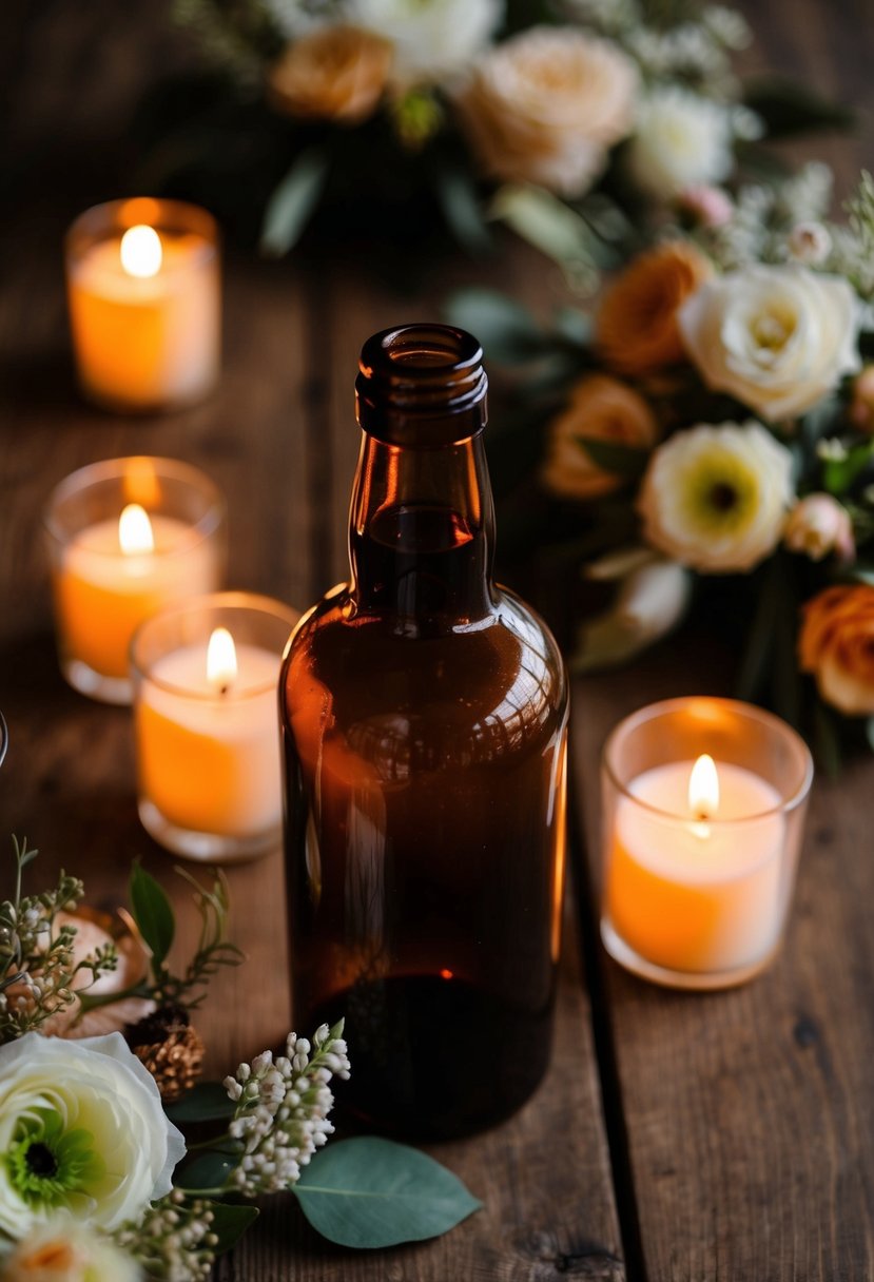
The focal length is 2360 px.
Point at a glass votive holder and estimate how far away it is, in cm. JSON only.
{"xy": [701, 838], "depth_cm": 63.0}
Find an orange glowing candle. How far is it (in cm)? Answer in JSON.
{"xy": [143, 304], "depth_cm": 86.8}
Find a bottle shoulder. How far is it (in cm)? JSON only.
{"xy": [426, 684], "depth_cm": 54.6}
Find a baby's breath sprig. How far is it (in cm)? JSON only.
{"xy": [284, 1110], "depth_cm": 51.7}
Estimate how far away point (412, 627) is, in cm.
54.7
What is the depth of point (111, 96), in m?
1.102
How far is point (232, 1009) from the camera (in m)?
0.637
